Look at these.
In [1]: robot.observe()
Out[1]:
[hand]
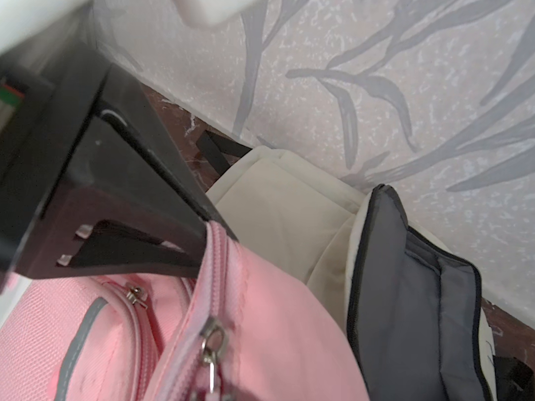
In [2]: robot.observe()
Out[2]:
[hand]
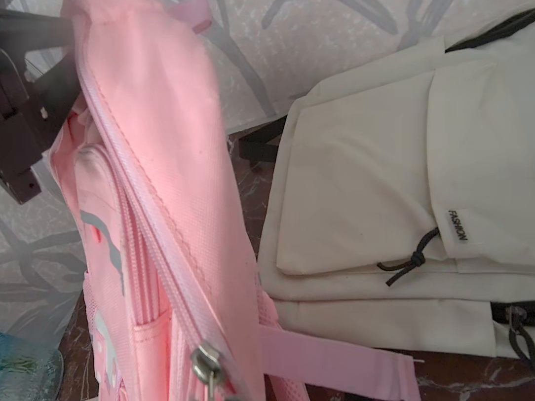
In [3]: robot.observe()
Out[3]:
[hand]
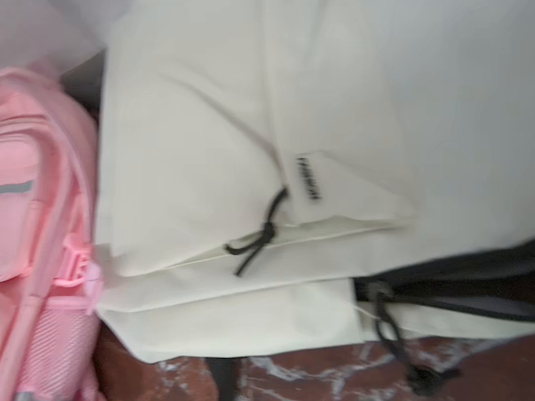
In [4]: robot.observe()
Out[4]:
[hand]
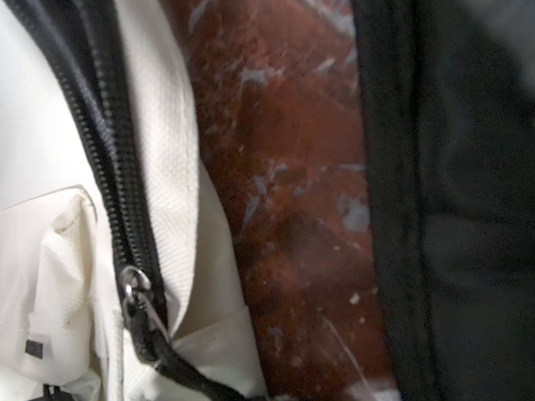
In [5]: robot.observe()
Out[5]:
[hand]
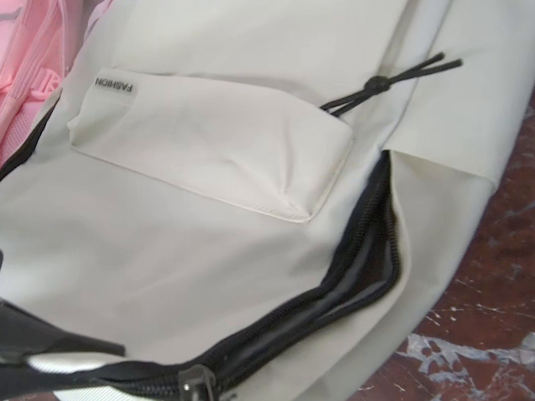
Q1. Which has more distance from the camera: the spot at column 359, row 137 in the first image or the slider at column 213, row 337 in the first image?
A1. the spot at column 359, row 137 in the first image

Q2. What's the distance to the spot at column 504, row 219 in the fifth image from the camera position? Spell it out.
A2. two hundred twenty-two millimetres

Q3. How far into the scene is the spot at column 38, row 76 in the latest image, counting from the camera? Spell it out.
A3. three hundred thirty-nine millimetres

